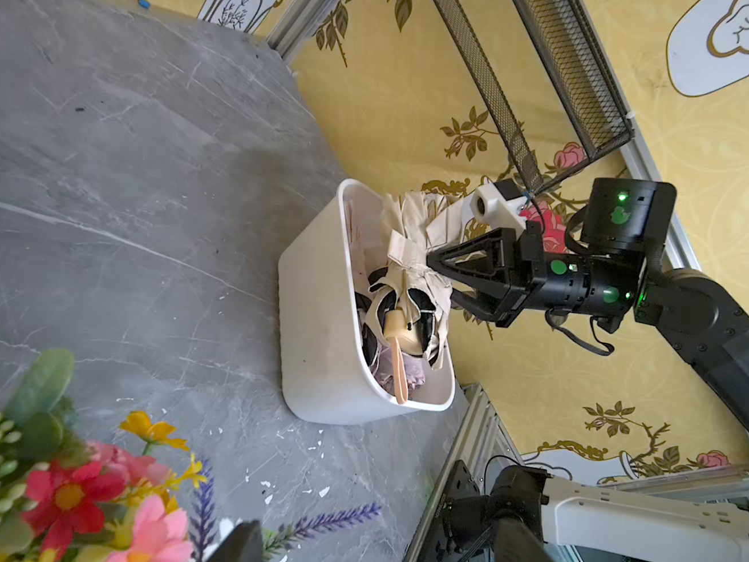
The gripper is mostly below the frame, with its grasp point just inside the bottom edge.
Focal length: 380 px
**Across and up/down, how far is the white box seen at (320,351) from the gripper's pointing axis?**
5.2 cm to the left; 10.0 cm down.

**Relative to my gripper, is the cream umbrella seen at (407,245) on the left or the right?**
Right.

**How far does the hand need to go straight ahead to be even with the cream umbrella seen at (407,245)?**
31.6 cm.

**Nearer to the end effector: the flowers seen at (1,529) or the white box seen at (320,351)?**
The flowers.

